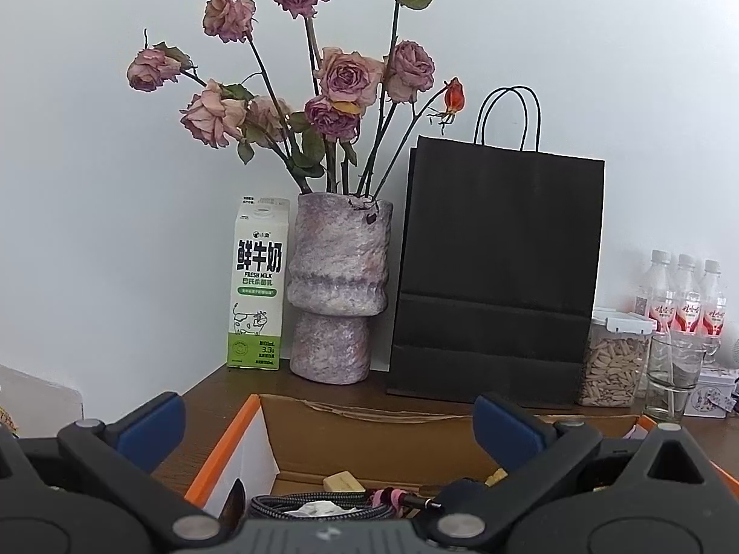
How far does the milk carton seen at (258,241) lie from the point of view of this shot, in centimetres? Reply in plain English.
It's about 58.7 centimetres away.
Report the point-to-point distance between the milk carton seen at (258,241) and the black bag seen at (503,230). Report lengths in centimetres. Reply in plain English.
Best guess: 31.4 centimetres.
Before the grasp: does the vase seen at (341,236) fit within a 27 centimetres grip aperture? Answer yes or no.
Yes.
